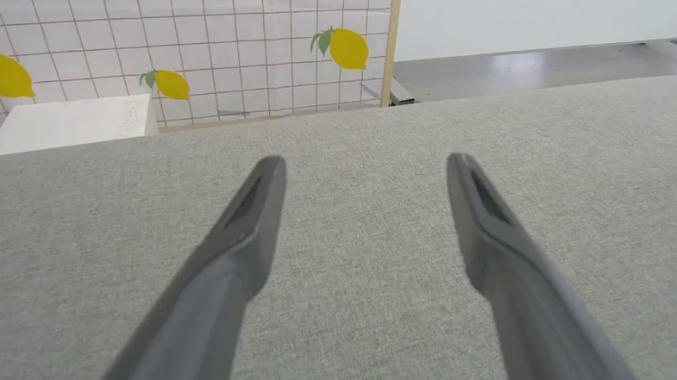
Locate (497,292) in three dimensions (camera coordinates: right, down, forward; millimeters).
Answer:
(34, 22, 94)

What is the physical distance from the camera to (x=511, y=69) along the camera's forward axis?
1.23 metres

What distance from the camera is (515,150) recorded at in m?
0.30

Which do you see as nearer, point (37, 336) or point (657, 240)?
point (37, 336)

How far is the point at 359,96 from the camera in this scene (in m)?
0.90

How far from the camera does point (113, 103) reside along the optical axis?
74.2 centimetres

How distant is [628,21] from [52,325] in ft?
5.16

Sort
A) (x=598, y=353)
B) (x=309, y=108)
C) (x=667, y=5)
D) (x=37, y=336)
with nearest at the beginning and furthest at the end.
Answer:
(x=598, y=353)
(x=37, y=336)
(x=309, y=108)
(x=667, y=5)

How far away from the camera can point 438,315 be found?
0.643 feet

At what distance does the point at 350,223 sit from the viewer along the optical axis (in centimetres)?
23.9

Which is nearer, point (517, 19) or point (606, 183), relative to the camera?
point (606, 183)

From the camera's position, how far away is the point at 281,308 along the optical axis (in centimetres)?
19.7

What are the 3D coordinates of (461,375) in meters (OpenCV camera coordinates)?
(0.049, 0.073, 0.176)

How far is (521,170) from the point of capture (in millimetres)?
284

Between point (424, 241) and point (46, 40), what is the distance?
2.372ft

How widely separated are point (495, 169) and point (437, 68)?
3.076 feet

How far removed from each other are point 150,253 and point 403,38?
0.96 metres
